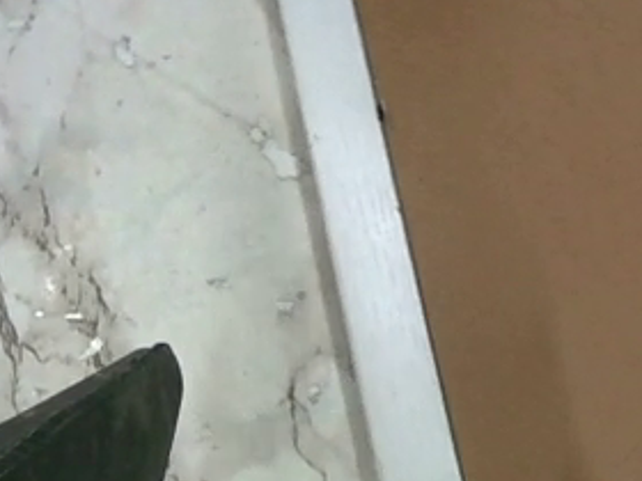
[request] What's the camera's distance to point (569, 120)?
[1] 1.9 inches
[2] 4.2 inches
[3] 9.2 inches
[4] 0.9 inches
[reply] [3] 9.2 inches
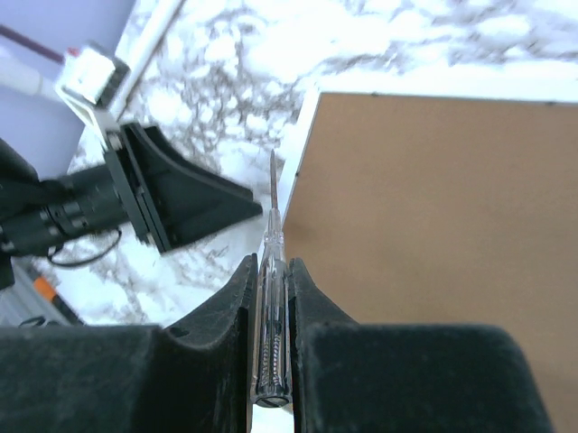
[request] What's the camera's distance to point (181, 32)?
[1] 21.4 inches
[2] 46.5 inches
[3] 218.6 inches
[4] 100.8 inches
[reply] [1] 21.4 inches
